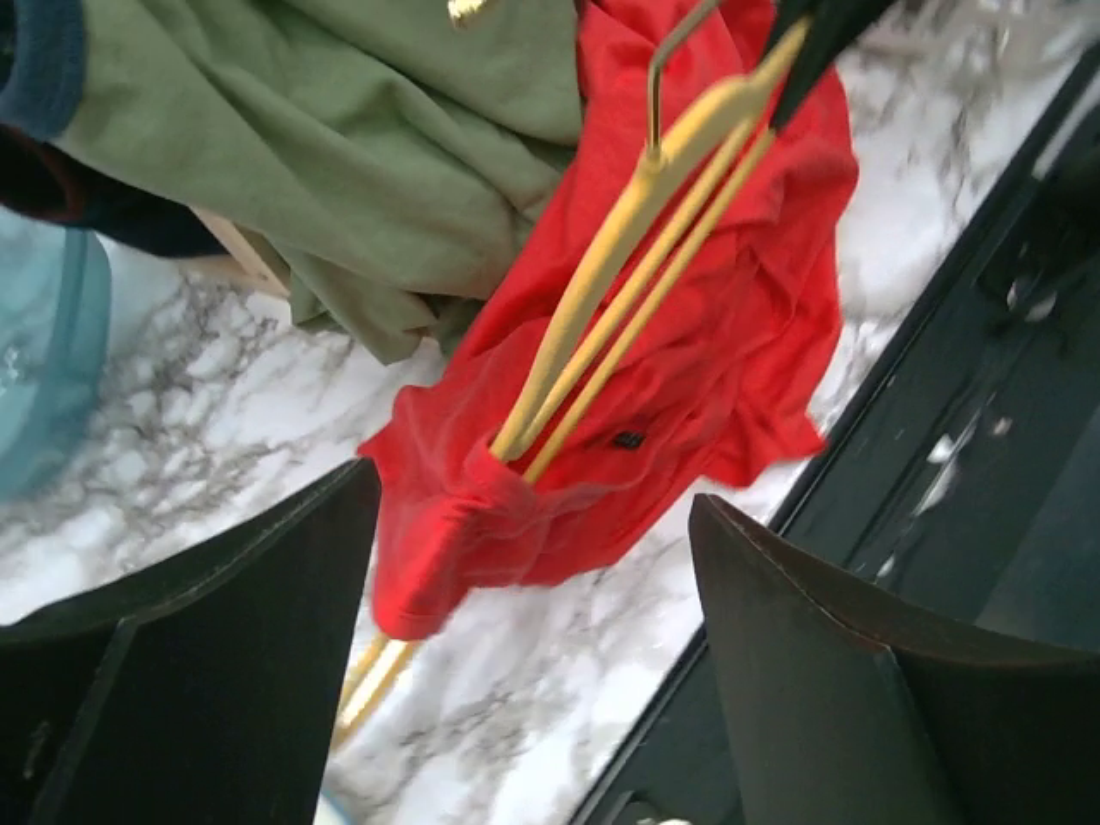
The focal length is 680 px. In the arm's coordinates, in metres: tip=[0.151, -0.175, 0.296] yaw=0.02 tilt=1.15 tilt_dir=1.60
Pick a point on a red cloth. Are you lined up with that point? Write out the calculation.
Red cloth: at (712, 387)
Going straight down, the gripper lands at: (555, 570)
Error right in the picture ≈ 0.097 m
Error up in the picture ≈ 0.111 m
Picture right, in the arm's axes = (cos(yaw), sin(yaw)) = (cos(0.02), sin(0.02)) = (1.000, 0.020)
Picture up, in the arm's axes = (-sin(yaw), cos(yaw)) = (-0.020, 1.000)
Move = error right × picture right + error up × picture up = 0.097 × (1.000, 0.020) + 0.111 × (-0.020, 1.000) = (0.095, 0.113) m
Target = tip + move = (0.151, -0.175) + (0.095, 0.113) = (0.246, -0.062) m
Length of the move = √(0.095² + 0.113²) = 0.148 m
Lined up (within 0.02 m)? 0.148 ≥ 0.02, so no
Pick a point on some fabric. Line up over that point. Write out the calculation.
Fabric: at (391, 145)
Going straight down, the gripper lands at: (555, 570)
Error right in the picture ≈ -0.073 m
Error up in the picture ≈ 0.186 m
Picture right, in the arm's axes = (cos(yaw), sin(yaw)) = (cos(0.02), sin(0.02)) = (1.000, 0.020)
Picture up, in the arm's axes = (-sin(yaw), cos(yaw)) = (-0.020, 1.000)
Move = error right × picture right + error up × picture up = -0.073 × (1.000, 0.020) + 0.186 × (-0.020, 1.000) = (-0.077, 0.185) m
Target = tip + move = (0.151, -0.175) + (-0.077, 0.185) = (0.074, 0.010) m
Length of the move = √((-0.077)² + 0.185²) = 0.200 m
Lined up before moving (within 0.02 m)? 0.200 ≥ 0.02, so no
